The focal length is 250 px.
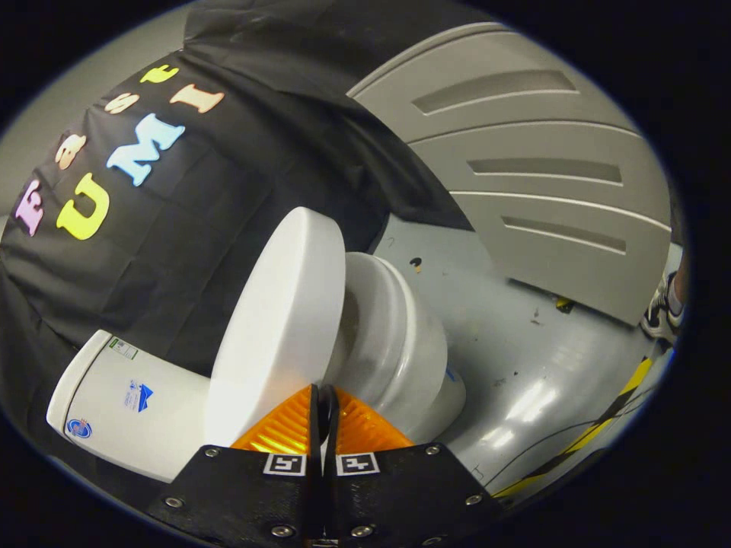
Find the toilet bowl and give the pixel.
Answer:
(399,358)

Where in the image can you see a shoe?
(662,308)

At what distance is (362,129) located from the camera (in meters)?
0.809

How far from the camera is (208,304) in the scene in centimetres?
91.3

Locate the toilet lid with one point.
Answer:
(282, 320)

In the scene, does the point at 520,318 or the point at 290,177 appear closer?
the point at 520,318

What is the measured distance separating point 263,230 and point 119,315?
2.773 ft

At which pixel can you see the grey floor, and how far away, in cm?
[518,358], 49.5 cm

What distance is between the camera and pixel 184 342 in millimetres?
867

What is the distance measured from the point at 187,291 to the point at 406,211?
110.2cm

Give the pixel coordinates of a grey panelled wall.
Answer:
(541, 183)

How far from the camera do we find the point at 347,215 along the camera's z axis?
1.218 meters

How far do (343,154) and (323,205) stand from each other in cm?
30.4

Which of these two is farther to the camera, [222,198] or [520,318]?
[222,198]

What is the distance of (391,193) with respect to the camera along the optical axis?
111.2 cm

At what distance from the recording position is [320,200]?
3.633 feet

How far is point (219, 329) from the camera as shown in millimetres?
959

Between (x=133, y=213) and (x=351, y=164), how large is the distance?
3.395 feet

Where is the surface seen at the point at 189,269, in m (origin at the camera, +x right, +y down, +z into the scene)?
(-0.736, -0.023, 0.841)

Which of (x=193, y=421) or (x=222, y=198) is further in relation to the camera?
(x=222, y=198)

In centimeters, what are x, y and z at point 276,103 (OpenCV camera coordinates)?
(-33.6, -84.9, 74.9)

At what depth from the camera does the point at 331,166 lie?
1068 mm
